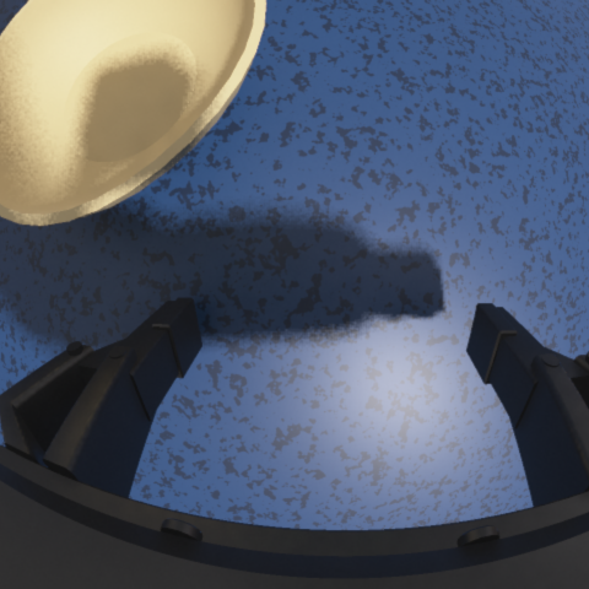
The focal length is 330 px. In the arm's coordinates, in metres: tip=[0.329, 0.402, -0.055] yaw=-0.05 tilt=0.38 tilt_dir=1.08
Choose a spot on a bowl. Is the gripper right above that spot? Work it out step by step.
Bowl: at (101, 100)
Where the gripper would land: (327, 318)
Offset right in the image ≈ -0.089 m
Offset up in the image ≈ 0.084 m
Image right, in the arm's axes = (cos(yaw), sin(yaw)) = (cos(-0.05), sin(-0.05)) = (0.999, -0.050)
Image up, in the arm's axes = (-sin(yaw), cos(yaw)) = (0.050, 0.999)
Move = offset right × image right + offset up × image up = -0.089 × (0.999, -0.050) + 0.084 × (0.050, 0.999) = (-0.085, 0.088) m
New position = tip + move = (0.329, 0.402) + (-0.085, 0.088) = (0.244, 0.490) m
Distance to move = √((-0.085)² + 0.088²) = 0.122 m
Lined up (within 0.02 m)? 0.122 ≥ 0.02, so no
